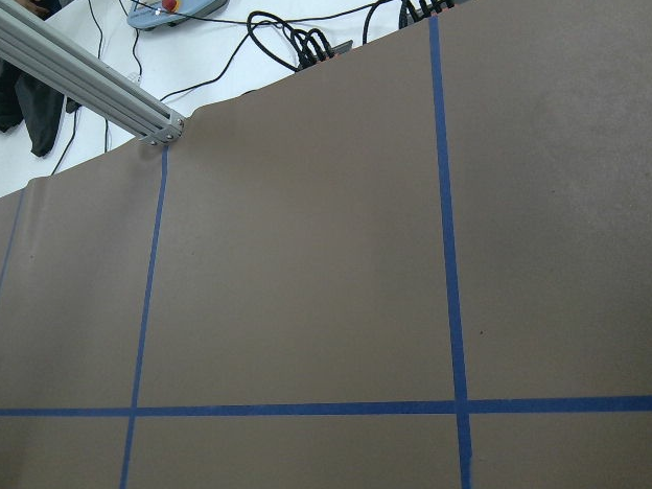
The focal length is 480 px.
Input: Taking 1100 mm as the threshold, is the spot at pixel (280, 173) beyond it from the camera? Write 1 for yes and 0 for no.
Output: 0
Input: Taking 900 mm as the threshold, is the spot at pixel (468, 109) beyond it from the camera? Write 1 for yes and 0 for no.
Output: 0
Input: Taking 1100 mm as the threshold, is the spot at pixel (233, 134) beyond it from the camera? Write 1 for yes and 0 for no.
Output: 0
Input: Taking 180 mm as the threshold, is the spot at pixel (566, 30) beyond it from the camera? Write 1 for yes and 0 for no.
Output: 1
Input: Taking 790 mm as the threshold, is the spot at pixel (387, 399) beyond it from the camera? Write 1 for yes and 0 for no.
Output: 0
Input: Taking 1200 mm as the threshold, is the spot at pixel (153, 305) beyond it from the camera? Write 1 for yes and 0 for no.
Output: 0
